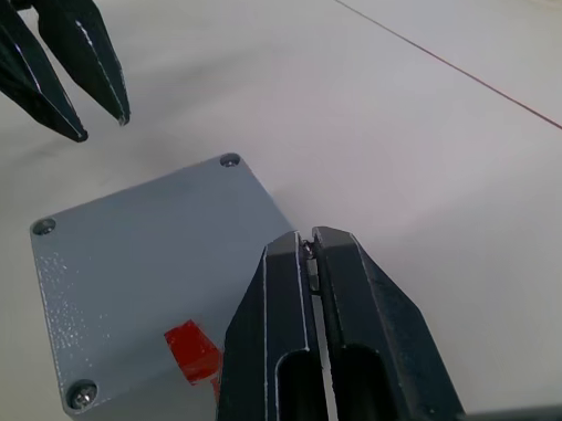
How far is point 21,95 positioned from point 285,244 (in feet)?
0.349

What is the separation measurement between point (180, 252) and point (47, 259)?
38 millimetres

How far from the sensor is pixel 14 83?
0.137 metres

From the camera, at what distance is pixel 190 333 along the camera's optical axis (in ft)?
0.332

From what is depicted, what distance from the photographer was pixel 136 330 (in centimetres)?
10.3

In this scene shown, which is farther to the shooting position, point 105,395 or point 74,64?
point 74,64

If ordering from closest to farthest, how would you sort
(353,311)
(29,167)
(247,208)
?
(353,311), (247,208), (29,167)

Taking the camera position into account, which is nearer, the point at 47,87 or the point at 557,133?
the point at 47,87

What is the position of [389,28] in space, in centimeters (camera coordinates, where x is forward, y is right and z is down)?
(34.4, 8.7, -14.5)

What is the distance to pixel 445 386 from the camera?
6.5cm

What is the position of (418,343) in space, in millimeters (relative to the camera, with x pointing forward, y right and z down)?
(65, 21, 20)

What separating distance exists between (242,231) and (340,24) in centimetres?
29.6

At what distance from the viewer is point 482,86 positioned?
0.296 meters

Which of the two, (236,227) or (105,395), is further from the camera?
(236,227)

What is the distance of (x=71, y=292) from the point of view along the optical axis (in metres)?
0.112

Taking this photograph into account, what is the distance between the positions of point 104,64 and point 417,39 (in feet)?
0.835

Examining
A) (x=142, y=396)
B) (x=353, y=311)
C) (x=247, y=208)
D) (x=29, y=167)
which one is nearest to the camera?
(x=353, y=311)

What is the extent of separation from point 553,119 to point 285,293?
0.855 ft

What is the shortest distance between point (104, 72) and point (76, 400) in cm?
11.5

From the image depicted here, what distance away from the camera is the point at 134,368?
0.096m

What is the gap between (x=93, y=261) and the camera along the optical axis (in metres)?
0.119

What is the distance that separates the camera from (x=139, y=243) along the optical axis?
0.408 ft

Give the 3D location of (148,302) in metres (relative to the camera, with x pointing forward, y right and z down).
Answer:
(0.109, -0.034, 0.024)
